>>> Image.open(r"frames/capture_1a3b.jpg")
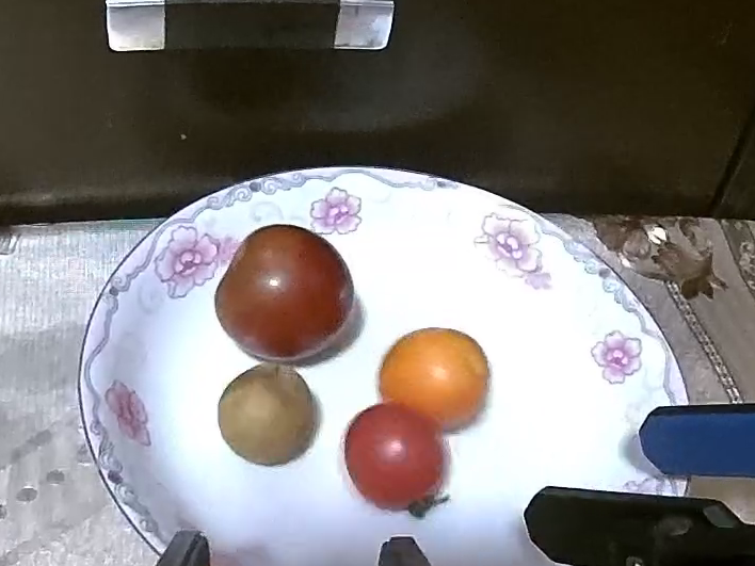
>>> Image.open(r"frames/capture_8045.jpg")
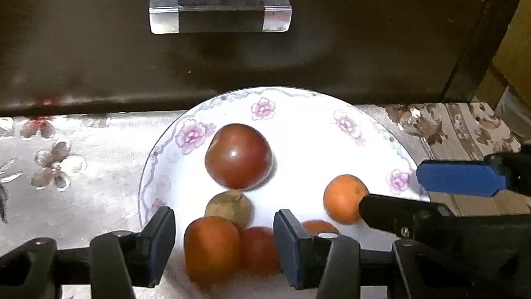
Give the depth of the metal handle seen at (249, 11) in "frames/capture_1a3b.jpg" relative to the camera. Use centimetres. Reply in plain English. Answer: It's 22.4 cm away.
